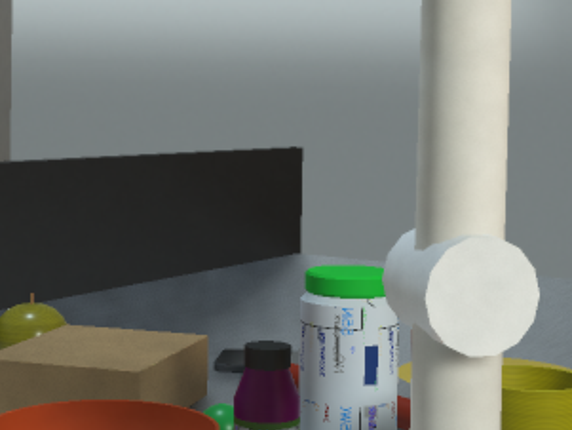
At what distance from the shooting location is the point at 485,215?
0.640m

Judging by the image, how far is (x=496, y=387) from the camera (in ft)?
2.147

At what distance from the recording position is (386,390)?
887mm

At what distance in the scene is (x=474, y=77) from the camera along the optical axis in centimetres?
63.1

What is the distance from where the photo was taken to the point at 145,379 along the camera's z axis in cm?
101.2

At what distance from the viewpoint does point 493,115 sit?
0.637m
